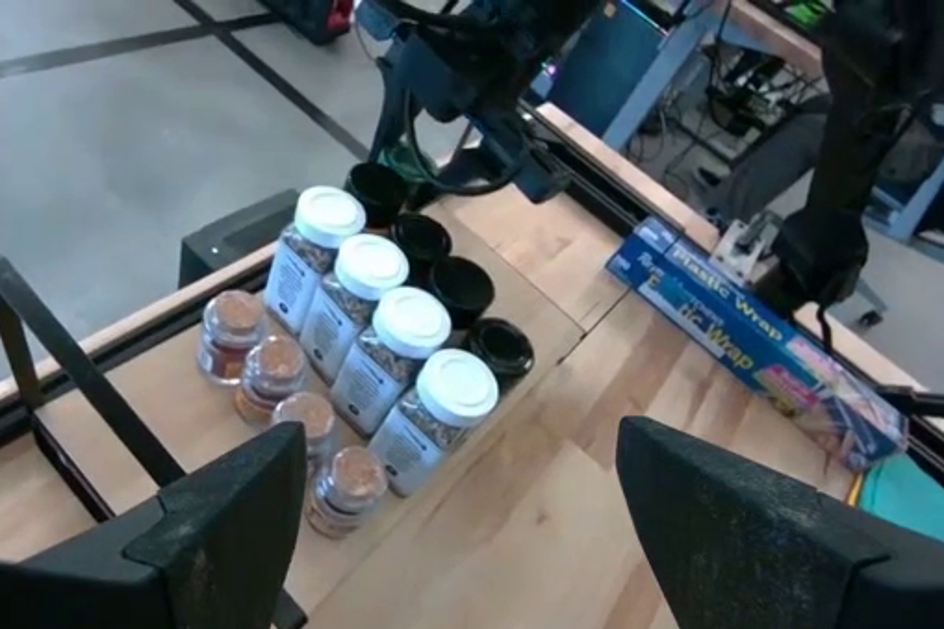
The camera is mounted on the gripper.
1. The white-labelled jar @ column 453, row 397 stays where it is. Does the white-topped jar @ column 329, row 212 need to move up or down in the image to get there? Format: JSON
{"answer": "down"}
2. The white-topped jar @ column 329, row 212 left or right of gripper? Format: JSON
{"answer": "left"}
